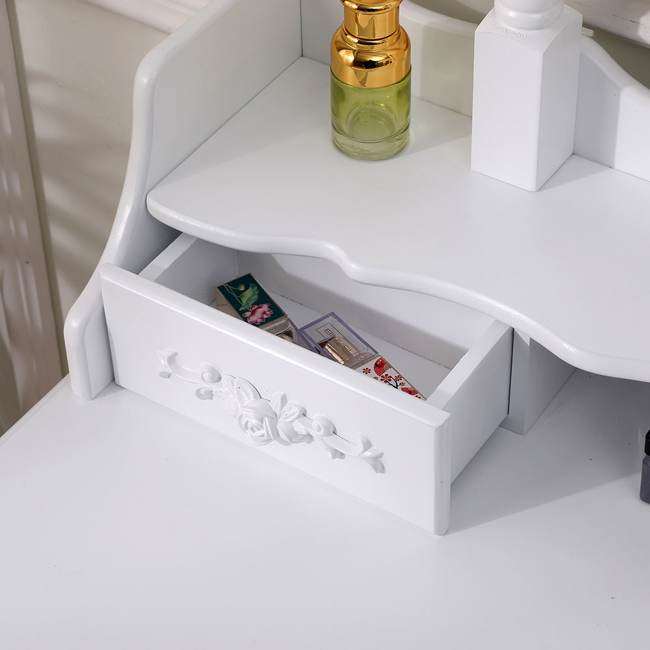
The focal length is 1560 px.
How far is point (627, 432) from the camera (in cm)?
94.6
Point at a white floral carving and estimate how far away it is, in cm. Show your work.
Pixel: (268, 412)
Edges: (159, 361), (383, 467)
Size in the image = sqrt((383 - 159)^2 + (467 - 361)^2) = 248 px
True size ≈ 14.5 cm
Distance = focal length * true size / size in the image = 1560 * 14.5 / 248 = 91.2 cm
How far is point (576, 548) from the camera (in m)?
0.884
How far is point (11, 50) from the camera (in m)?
1.300
